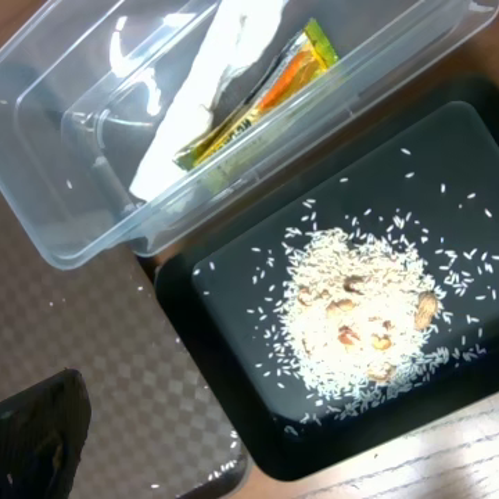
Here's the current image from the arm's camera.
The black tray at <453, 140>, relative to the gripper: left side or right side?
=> right
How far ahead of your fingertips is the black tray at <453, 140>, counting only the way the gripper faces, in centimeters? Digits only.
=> 23.7
